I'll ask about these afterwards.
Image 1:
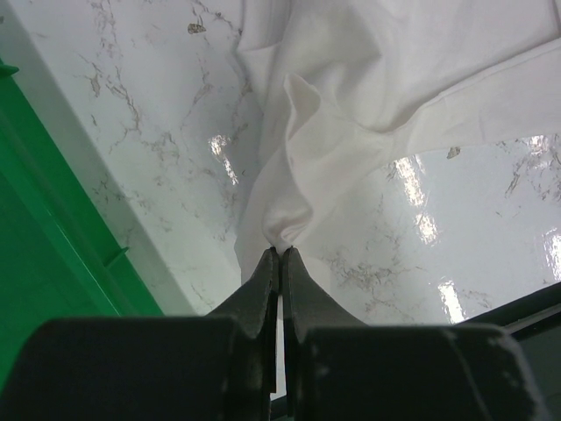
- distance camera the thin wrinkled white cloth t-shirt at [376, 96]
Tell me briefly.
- The camera is 19.2 cm from the thin wrinkled white cloth t-shirt at [376, 96].
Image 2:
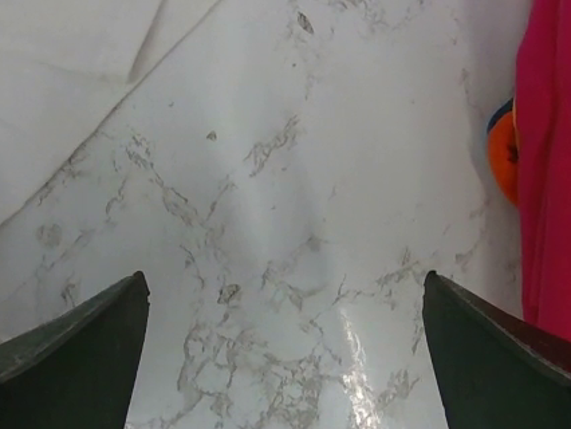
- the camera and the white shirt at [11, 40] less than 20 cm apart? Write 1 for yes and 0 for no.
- 0
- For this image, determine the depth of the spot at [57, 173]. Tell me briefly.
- Somewhere near 27.0 cm.
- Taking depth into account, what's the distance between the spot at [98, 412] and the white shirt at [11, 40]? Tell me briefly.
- About 23.9 cm, straight-line.
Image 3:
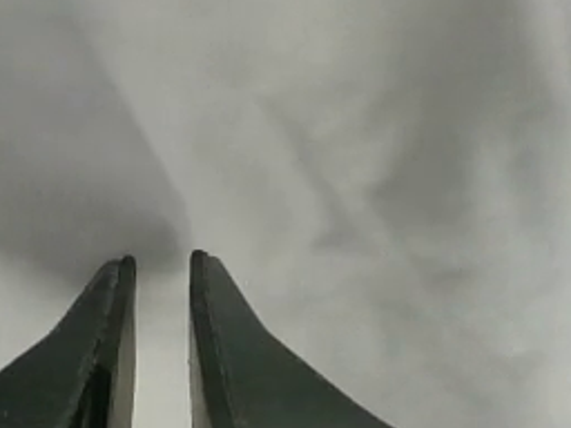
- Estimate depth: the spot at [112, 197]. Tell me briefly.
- I'd estimate 16.0 cm.
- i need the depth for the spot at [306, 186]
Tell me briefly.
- It's roughly 16.4 cm from the lens.
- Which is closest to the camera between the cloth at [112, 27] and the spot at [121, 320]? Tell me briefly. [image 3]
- the spot at [121, 320]
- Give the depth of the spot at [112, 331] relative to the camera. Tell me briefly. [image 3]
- 10.8 cm from the camera.
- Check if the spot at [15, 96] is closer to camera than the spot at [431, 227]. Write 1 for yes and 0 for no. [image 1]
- 1
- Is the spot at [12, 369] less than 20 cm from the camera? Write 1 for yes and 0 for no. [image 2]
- 1
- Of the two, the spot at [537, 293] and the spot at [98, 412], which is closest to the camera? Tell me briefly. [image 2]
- That's the spot at [98, 412].
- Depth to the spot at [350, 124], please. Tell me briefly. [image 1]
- Maybe 18.4 cm.
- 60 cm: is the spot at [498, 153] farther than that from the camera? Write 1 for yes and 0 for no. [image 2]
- 0
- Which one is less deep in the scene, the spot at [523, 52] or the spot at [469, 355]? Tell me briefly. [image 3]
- The spot at [523, 52] sits closer.
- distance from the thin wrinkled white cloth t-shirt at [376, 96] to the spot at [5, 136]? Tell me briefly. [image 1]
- Roughly 19.0 cm.
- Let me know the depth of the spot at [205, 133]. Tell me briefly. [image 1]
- It's about 22.6 cm away.
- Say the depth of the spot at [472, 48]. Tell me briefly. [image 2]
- Its depth is about 28.6 cm.
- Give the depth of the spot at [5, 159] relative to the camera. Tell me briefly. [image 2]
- 27.0 cm or so.
